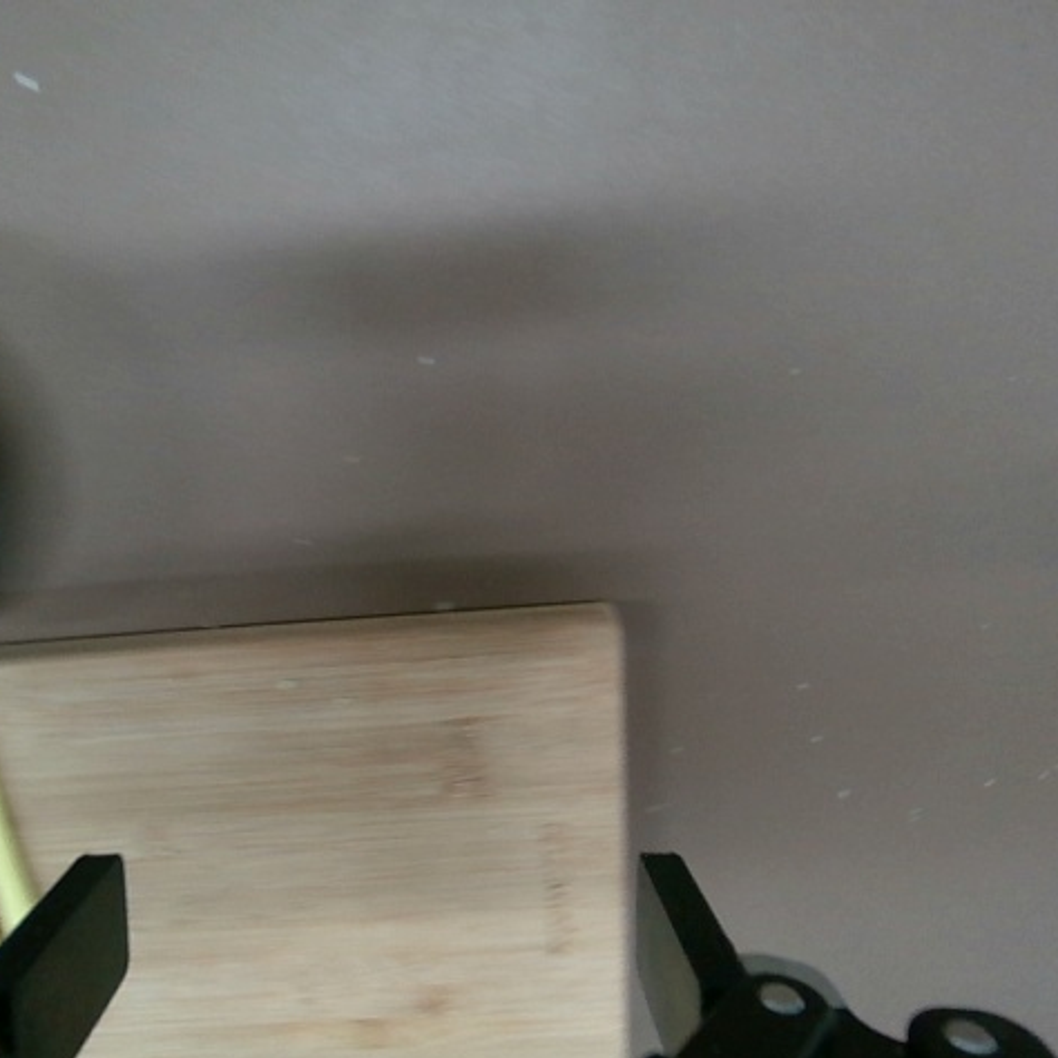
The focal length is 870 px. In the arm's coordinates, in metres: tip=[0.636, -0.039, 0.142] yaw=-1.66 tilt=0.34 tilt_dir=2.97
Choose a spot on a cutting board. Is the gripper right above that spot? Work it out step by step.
Cutting board: pixel (364, 815)
Where the gripper would land: (418, 551)
Offset right in the image ≈ -0.022 m
Offset up in the image ≈ -0.101 m
Image right, in the arm's axes = (cos(yaw), sin(yaw)) = (cos(-1.66), sin(-1.66)) = (-0.089, -0.996)
Image up, in the arm's axes = (-sin(yaw), cos(yaw)) = (0.996, -0.089)
Move = offset right * image right + offset up * image up = -0.022 * (-0.089, -0.996) + (-0.101) * (0.996, -0.089) = (-0.099, 0.031) m
Target = tip + move = (0.636, -0.039) + (-0.099, 0.031) = (0.537, -0.008) m
Distance to move = sqrt((-0.099)^2 + 0.031^2) = 0.104 m
Lined up (within 0.02 m)? 0.104 >= 0.02, so no
